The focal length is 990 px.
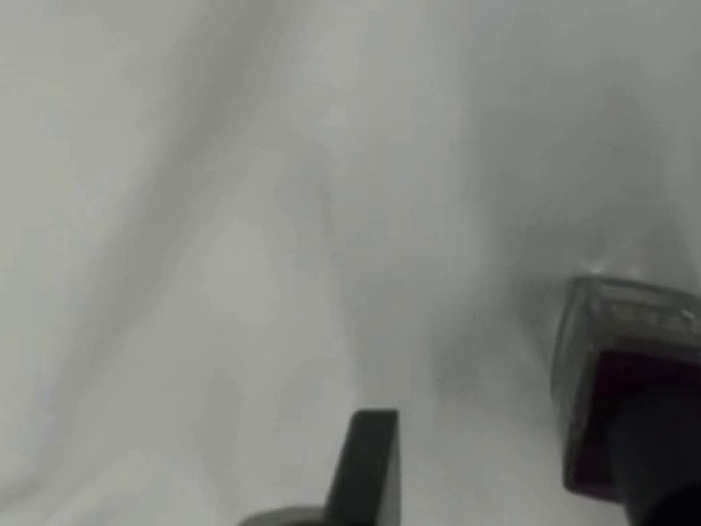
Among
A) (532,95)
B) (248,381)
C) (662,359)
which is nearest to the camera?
(662,359)

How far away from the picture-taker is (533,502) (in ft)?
0.669

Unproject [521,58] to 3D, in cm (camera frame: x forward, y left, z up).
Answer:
(18.4, -3.2, 3.8)

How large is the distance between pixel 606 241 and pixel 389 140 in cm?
4.6

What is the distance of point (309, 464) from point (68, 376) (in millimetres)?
53

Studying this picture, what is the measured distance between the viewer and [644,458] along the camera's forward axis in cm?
12.9

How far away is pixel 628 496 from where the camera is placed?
12.7 centimetres

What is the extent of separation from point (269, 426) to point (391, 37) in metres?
0.083

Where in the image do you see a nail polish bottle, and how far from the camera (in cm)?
[646, 335], 15.3 cm

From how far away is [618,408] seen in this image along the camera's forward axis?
150 millimetres

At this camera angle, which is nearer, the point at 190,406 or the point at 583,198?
the point at 583,198

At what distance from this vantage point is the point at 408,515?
20.9cm

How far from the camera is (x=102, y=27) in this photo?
19.5cm

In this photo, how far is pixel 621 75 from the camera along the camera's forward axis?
0.597ft

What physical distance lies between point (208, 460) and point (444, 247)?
6.8 cm

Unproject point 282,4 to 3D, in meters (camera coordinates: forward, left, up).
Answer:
(0.189, 0.012, 0.048)

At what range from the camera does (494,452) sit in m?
0.203

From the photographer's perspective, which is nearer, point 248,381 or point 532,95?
point 532,95
